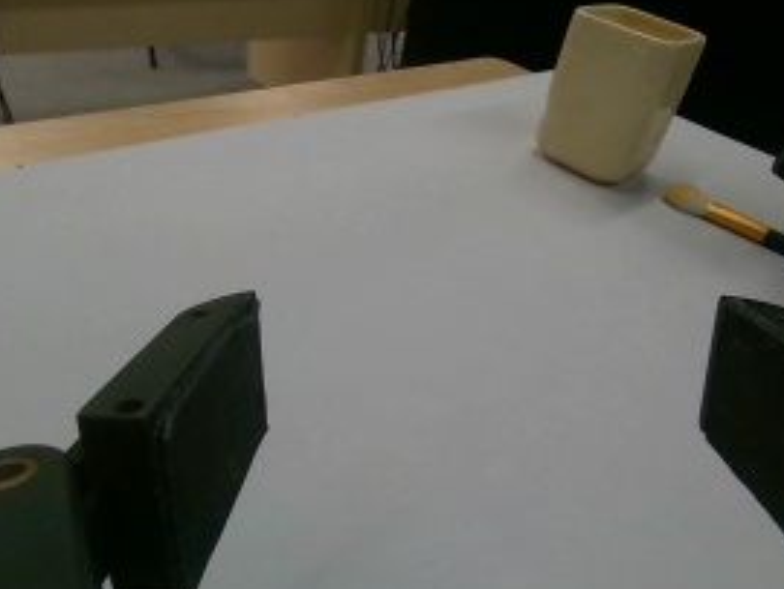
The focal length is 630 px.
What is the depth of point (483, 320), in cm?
33.2
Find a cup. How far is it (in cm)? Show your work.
Pixel: (628, 59)
Edge pixels: (557, 70), (673, 117)
Size in the image = √((673 − 557)² + (117 − 70)²) = 125 px
Actual size ≈ 9.5 cm
Distance = focal length × actual size ÷ size in the image = 630 × 9.5 ÷ 125 = 47.9 cm
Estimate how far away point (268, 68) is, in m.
2.305
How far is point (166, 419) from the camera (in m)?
0.066
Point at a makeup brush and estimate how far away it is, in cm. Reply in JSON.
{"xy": [689, 201], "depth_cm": 48.0}
